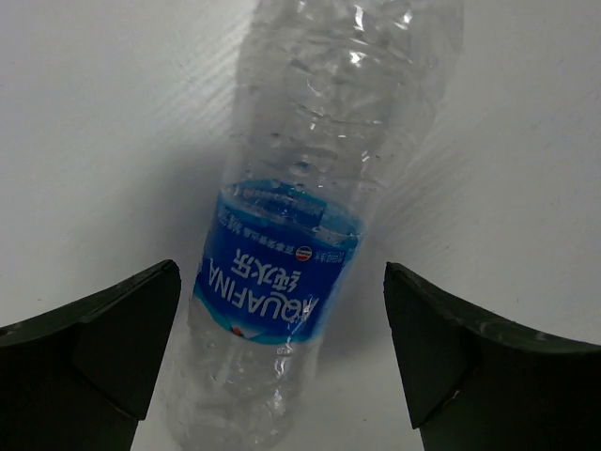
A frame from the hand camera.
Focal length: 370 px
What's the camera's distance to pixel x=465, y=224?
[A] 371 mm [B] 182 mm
B

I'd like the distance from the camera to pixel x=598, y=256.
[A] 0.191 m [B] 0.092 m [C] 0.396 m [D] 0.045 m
A

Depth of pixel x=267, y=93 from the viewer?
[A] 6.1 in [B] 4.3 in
A

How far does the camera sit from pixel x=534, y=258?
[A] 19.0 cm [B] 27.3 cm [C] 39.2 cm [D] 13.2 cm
A

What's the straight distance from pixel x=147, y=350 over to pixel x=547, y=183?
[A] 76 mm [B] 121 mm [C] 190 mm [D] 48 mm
C

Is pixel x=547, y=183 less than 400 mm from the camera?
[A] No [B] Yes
B

